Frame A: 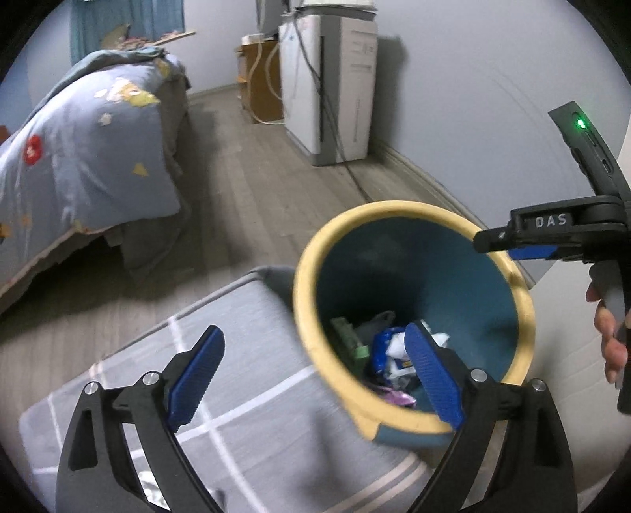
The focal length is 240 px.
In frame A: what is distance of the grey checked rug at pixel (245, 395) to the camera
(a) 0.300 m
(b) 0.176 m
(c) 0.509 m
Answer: (b)
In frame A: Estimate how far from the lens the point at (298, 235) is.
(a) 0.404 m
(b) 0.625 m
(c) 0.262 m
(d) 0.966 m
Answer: (b)
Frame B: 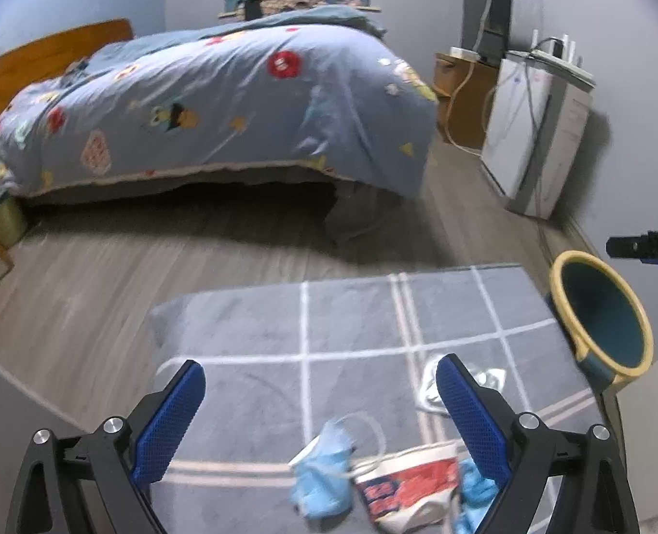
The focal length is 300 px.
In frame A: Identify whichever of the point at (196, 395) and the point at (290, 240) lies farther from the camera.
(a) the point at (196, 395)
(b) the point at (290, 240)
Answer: (b)
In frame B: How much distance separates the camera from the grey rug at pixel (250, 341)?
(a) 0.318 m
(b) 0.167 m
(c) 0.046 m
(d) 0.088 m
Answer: (a)
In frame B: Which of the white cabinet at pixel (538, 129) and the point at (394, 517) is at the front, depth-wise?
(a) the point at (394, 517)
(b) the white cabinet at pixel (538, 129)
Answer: (a)
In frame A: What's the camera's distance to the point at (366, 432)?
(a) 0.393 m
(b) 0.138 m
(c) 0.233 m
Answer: (b)
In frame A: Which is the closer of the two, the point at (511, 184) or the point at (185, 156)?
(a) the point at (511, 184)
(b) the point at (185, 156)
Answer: (a)
